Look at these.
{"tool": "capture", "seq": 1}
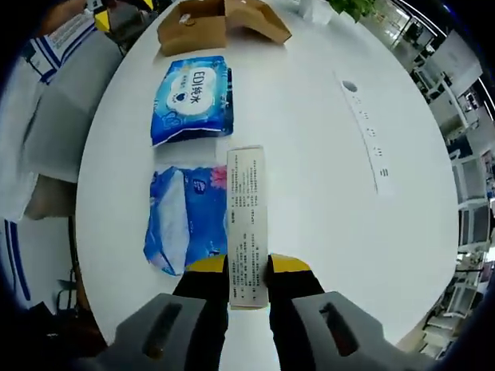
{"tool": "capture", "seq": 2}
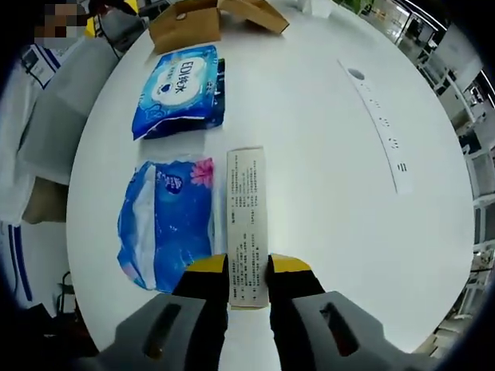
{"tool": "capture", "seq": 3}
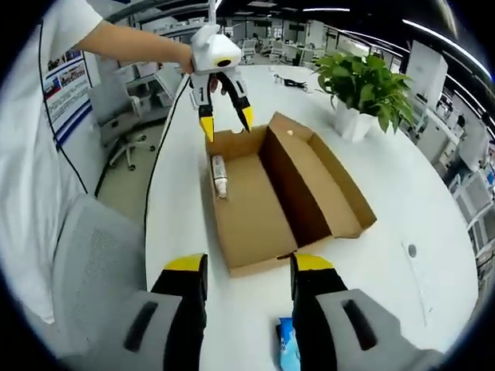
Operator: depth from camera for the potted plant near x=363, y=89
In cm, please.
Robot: approximately 29.8 cm
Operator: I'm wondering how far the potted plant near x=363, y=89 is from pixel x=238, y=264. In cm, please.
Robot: approximately 49.3 cm
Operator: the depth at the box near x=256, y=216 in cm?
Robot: approximately 33.3 cm
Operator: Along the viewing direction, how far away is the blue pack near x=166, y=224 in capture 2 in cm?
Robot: approximately 11.5 cm
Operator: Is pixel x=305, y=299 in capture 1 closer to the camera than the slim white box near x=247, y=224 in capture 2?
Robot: yes
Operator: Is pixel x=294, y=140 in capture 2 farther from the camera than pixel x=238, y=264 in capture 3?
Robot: no
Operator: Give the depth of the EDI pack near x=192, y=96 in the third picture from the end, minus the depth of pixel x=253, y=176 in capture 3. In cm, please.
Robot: -19.1 cm
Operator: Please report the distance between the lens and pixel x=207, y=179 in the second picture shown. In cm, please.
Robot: approximately 14.9 cm
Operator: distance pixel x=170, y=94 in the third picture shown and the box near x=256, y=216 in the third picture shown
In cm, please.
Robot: approximately 82.5 cm
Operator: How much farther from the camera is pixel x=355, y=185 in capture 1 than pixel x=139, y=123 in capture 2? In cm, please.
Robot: 6.4 cm
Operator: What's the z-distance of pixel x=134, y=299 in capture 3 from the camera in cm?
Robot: approximately 4.9 cm
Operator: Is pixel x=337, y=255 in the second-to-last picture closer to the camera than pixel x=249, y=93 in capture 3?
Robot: yes
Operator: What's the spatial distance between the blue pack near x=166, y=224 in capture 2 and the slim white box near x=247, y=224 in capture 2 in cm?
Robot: approximately 6.3 cm
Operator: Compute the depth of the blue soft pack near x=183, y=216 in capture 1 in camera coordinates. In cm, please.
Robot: approximately 15.5 cm
